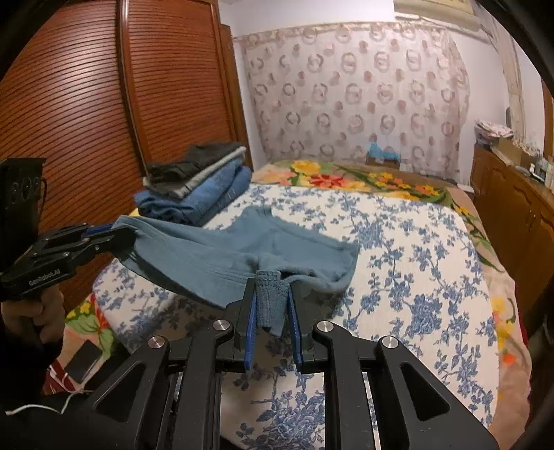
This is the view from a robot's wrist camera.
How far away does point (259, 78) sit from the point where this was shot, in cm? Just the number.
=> 184.2
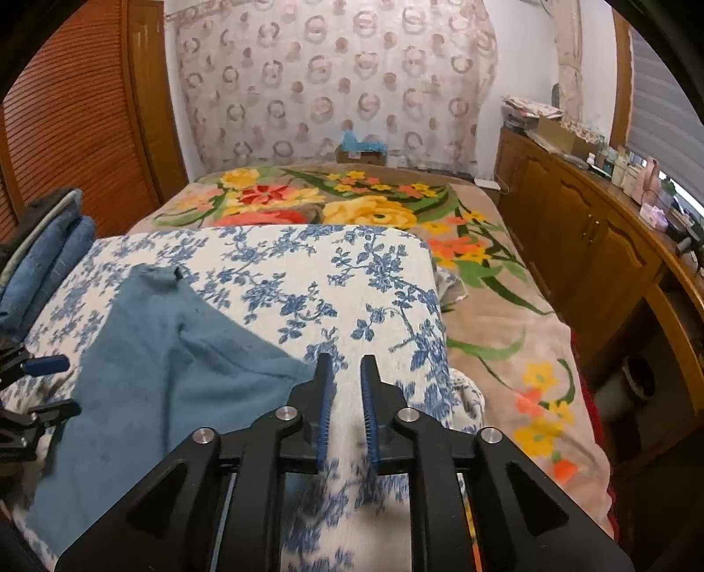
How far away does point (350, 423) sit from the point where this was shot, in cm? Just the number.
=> 14.5
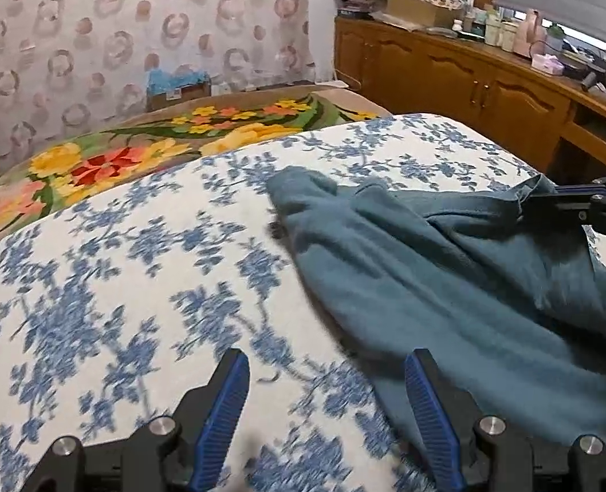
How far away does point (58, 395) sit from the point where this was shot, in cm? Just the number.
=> 14.3
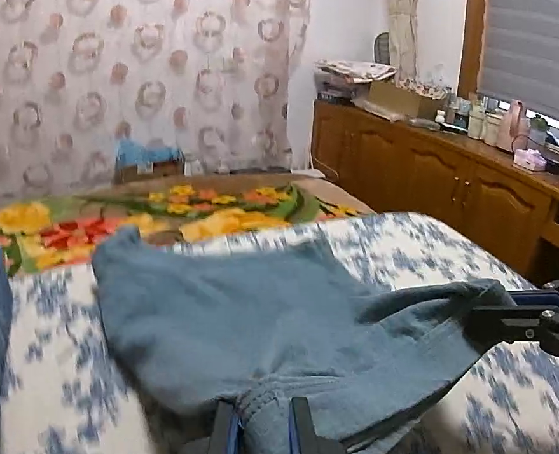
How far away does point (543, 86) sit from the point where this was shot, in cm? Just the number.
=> 142.7
